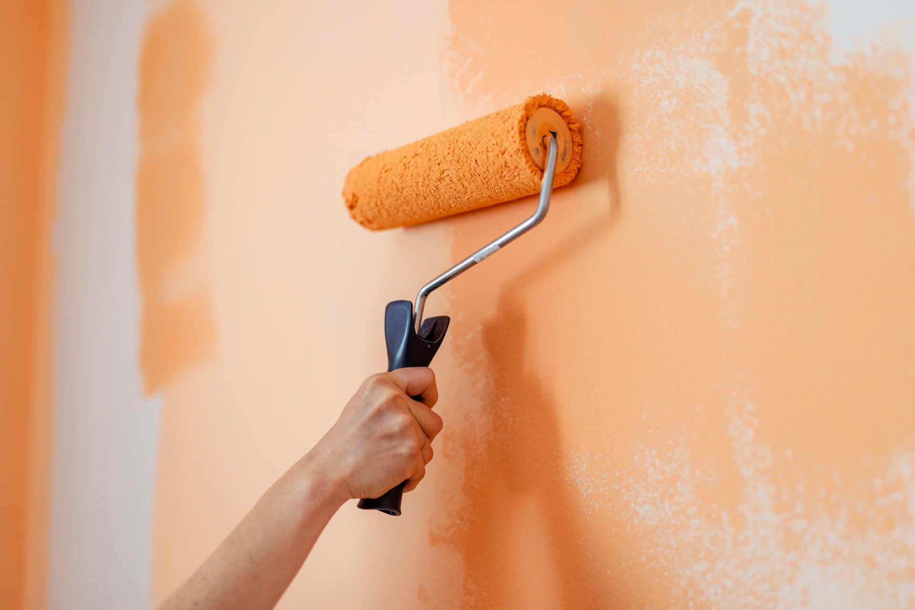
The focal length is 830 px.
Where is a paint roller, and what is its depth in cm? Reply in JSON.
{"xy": [457, 189], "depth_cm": 56.7}
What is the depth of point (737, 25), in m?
0.51
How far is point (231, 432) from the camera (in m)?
0.78
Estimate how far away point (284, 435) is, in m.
0.73
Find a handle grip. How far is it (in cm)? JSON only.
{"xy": [406, 357], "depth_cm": 56.4}
